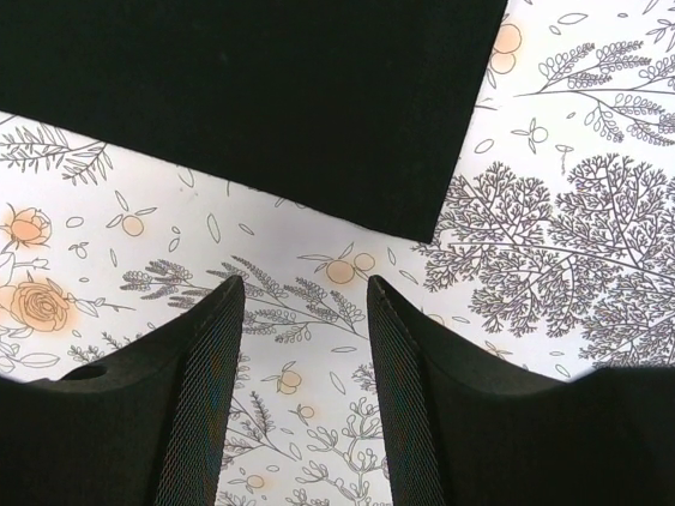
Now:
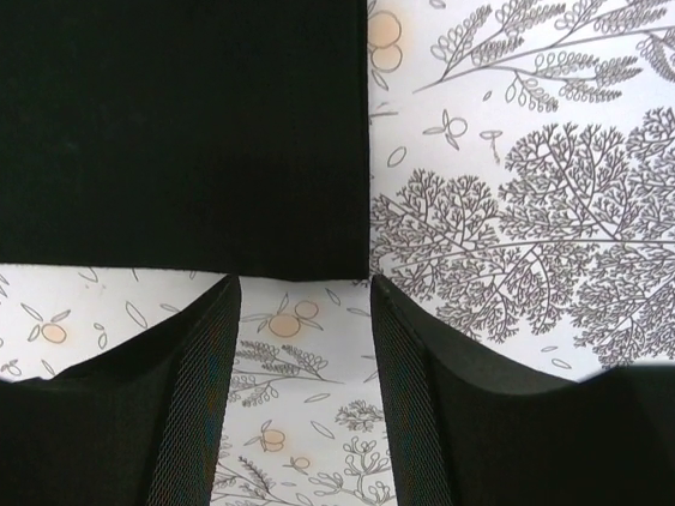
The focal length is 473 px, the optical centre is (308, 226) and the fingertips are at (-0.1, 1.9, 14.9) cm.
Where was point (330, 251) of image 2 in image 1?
[405, 212]
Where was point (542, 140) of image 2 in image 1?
[603, 165]
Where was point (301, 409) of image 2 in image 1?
[326, 357]
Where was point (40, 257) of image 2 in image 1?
[154, 149]
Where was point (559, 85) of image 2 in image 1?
[628, 122]
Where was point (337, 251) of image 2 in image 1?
[412, 214]
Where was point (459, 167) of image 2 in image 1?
[531, 169]
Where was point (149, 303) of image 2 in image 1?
[229, 220]
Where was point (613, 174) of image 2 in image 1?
[650, 209]
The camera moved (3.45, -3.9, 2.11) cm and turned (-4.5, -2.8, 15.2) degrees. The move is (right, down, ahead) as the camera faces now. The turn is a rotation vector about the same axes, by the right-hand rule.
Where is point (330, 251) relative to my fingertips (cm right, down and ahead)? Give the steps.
Match in image 1: (405, 212)
Lens distortion: small
Corrected for the turn = (405, 212) rotated by (4.5, 2.8, -15.2) degrees = (418, 146)
Disparity in y = 146 - 251 = -105 px
Pixels from centre = 146 - 226 = -80 px
Depth = (focal length * move down - pixels from centre * move ahead) / disparity = (473 * (-3.9) - (-80) * 2.11) / (-105) = (-1844.7 - (-168.8)) / (-105) = -1675.9 / (-105) = 16.0 cm
Right of the camera = (x - centre x) * depth / focal length = (330 - 308) * 16.0 / 473 = 0.7 cm
Down from the camera = (y - centre y) * depth / focal length = (251 - 226) * 16.0 / 473 = 0.8 cm
Offset = (right, down, depth) - fingertips = (0.7, 0.8, 16.0) - (-0.1, 1.9, 14.9) = (0.8, -1.1, 1.1) cm
Between the fingers? maybe
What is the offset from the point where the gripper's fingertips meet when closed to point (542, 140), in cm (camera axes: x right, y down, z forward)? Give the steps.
Match in image 1: (603, 165)
Lens distortion: small
Corrected for the turn = (603, 165) rotated by (4.5, 2.8, -15.2) degrees = (609, 42)
Disparity in y = 42 - 140 = -98 px
Pixels from centre = 42 - 226 = -184 px
Depth = (focal length * move down - pixels from centre * move ahead) / disparity = (473 * (-3.9) - (-184) * 2.11) / (-98) = (-1844.7 - (-388.24)) / (-98) = -1456.46 / (-98) = 14.9 cm
Right of the camera = (x - centre x) * depth / focal length = (542 - 308) * 14.9 / 473 = 7.4 cm
Down from the camera = (y - centre y) * depth / focal length = (140 - 226) * 14.9 / 473 = -2.7 cm
Offset = (right, down, depth) - fingertips = (7.4, -2.7, 14.9) - (-0.1, 1.9, 14.9) = (7.5, -4.6, 0.0) cm
Between the fingers? no
